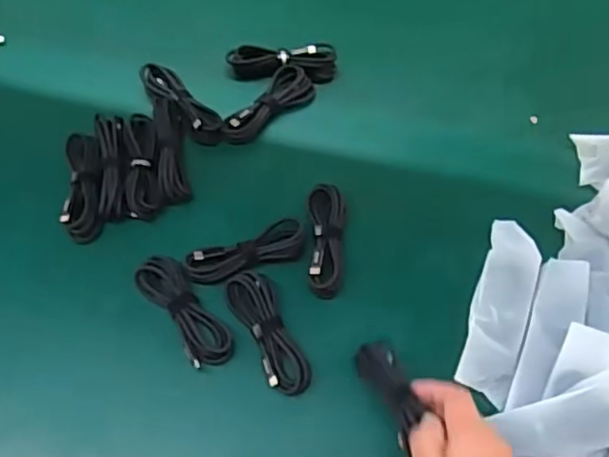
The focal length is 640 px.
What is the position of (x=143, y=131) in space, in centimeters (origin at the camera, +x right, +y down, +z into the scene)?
(-15.9, -9.6, 62.9)

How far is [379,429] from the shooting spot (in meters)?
0.508

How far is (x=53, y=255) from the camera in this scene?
58.7 cm

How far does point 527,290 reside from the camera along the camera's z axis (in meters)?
0.547

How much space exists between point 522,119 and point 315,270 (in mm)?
281

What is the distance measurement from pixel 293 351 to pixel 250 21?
415 mm

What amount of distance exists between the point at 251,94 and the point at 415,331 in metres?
0.309

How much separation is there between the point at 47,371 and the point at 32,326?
0.146 feet

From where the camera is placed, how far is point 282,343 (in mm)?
534

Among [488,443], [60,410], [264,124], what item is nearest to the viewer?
[488,443]

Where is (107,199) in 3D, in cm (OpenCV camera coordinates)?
(-18.1, -2.7, 58.5)

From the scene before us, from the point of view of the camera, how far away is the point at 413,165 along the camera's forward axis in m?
0.608

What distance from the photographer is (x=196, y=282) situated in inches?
21.84

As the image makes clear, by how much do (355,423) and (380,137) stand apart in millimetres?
279

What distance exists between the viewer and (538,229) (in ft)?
1.924

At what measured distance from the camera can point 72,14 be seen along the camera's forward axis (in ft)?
2.459

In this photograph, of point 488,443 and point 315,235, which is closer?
point 488,443

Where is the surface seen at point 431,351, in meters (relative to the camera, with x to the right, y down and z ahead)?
(0.104, 0.100, 0.522)

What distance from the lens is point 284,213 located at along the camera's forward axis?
600mm

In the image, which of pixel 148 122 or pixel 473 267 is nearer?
pixel 473 267

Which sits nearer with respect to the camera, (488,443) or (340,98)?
(488,443)

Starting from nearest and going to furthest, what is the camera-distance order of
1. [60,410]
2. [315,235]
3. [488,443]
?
1. [488,443]
2. [60,410]
3. [315,235]

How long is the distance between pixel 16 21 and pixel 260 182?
14.38 inches
